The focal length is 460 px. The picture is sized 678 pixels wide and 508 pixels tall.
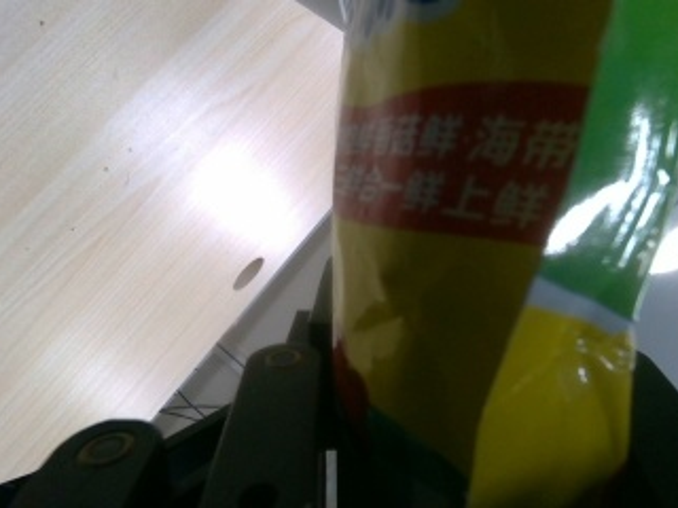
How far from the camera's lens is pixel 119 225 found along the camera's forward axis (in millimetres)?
332

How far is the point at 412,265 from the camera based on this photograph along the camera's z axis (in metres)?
0.06

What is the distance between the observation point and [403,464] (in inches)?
2.50

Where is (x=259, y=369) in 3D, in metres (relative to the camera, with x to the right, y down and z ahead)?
(-0.013, 0.019, 0.077)

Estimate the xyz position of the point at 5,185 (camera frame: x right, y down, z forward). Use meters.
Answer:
(-0.160, -0.033, 0.235)

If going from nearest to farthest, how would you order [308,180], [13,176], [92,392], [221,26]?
[13,176] < [221,26] < [92,392] < [308,180]

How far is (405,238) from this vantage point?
60 mm

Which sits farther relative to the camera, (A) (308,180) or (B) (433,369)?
(A) (308,180)

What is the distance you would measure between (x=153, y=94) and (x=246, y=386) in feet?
0.80

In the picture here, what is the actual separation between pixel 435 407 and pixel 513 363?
1.2 centimetres

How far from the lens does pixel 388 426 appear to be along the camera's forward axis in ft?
0.21

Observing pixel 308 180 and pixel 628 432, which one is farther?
pixel 308 180

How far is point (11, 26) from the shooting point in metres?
0.19

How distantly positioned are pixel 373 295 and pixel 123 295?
389 mm

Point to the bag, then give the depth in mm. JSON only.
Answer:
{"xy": [471, 242], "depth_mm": 56}

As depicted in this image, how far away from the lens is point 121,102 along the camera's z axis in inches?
10.06

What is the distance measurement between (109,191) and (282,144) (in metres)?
0.19

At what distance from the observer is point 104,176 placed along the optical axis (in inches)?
11.27
